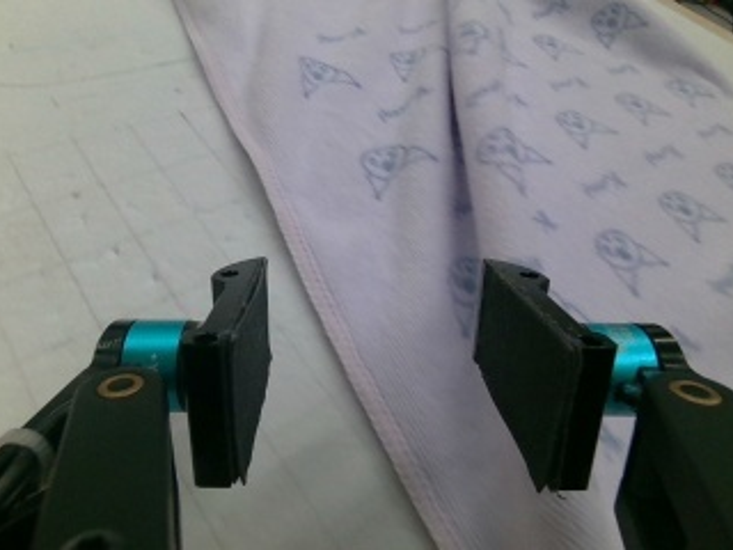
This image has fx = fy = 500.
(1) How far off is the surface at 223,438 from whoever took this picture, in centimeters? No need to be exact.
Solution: 7 centimeters
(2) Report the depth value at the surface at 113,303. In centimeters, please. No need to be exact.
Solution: 13 centimeters
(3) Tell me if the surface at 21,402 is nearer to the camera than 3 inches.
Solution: no
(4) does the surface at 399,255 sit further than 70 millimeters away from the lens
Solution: yes
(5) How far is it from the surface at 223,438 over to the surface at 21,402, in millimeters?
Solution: 67 millimeters
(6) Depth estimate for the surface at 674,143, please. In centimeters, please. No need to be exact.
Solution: 26 centimeters
